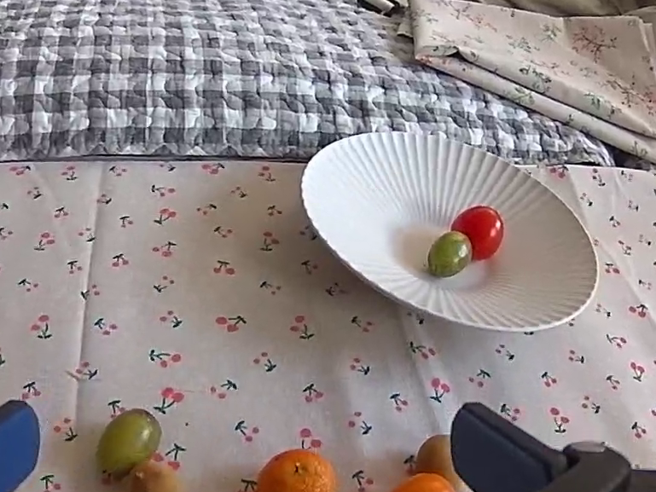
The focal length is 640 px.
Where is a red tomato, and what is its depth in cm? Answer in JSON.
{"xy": [482, 225], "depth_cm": 42.2}
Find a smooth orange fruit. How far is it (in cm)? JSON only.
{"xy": [297, 487], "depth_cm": 27.3}
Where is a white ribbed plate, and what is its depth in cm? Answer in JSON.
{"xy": [382, 194], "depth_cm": 46.2}
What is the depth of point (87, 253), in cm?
41.6
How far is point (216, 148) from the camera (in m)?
0.504
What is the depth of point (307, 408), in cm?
33.7
